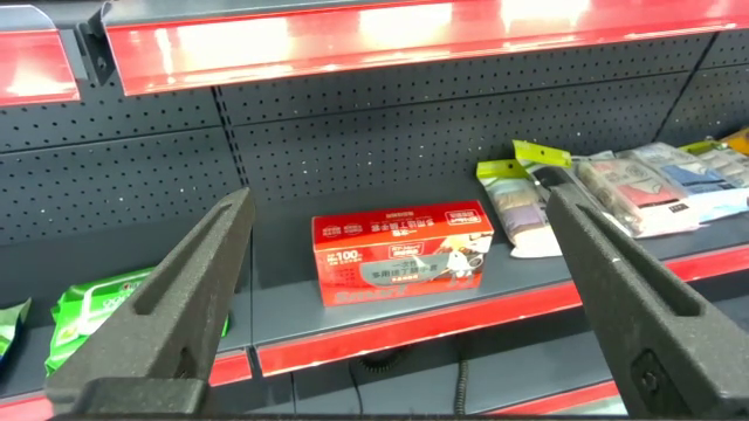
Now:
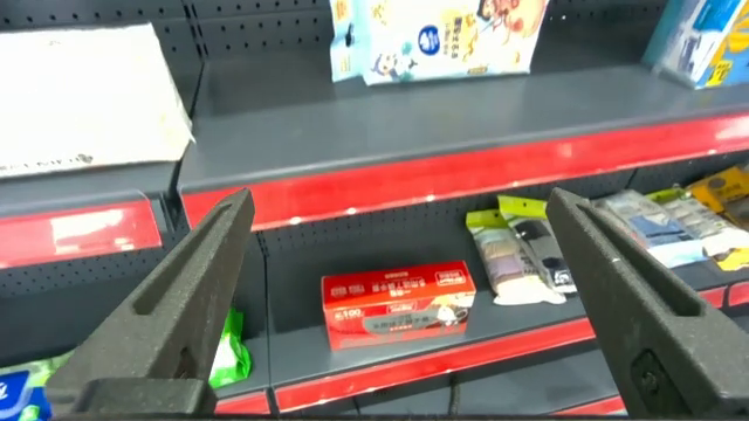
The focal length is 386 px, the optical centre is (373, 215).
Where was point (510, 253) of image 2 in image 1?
[529, 203]
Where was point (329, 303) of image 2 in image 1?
[320, 244]
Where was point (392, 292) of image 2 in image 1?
[395, 232]
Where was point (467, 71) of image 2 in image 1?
out of view
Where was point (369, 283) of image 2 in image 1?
[367, 223]
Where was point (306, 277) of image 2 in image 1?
[296, 231]
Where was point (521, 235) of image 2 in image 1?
[541, 182]
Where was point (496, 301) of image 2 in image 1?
[514, 253]
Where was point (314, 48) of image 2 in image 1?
out of view
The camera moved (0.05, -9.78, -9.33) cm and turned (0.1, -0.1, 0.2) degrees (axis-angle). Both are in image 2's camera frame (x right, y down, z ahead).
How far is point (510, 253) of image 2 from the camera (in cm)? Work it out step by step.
In image 1: (529, 203)
Lens distortion: small
Without the rotation = (529, 203) rotated by (-0.1, 0.1, -0.2) degrees = (530, 203)
Parallax in y = 203 - 253 = -50 px
Pixels from centre = 203 - 215 = -12 px
Depth = (focal length * move down - pixels from centre * move ahead) / parallax = (386 * (-9.78) - (-12) * (-9.33)) / (-50) = (-3775.08 - 111.96) / (-50) = -3887.04 / (-50) = 77.7 cm
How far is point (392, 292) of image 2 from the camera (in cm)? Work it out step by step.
In image 1: (395, 232)
Lens distortion: small
Without the rotation = (395, 232) rotated by (-0.1, 0.1, -0.2) degrees = (396, 233)
Parallax in y = 233 - 292 = -59 px
Pixels from centre = 233 - 215 = 18 px
Depth = (focal length * move down - pixels from centre * move ahead) / parallax = (386 * (-9.78) - 18 * (-9.33)) / (-59) = (-3775.08 - (-167.94)) / (-59) = -3607.14 / (-59) = 61.1 cm
